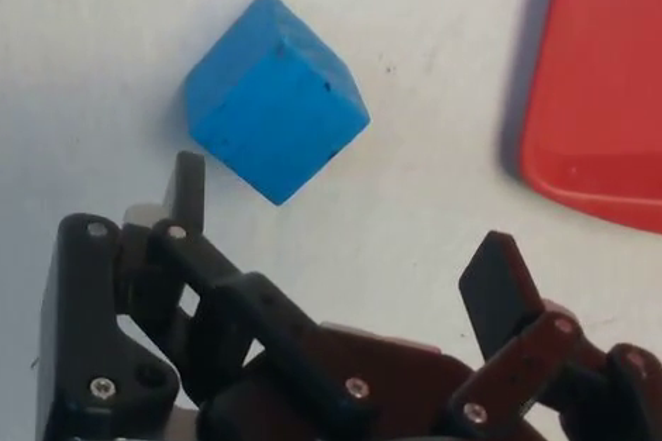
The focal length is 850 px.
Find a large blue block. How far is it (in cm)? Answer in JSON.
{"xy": [275, 96], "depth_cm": 31.7}
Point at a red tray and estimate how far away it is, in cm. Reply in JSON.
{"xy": [599, 100], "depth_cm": 37.2}
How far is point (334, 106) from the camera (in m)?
0.32
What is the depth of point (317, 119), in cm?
32.3
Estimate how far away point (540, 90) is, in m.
0.36
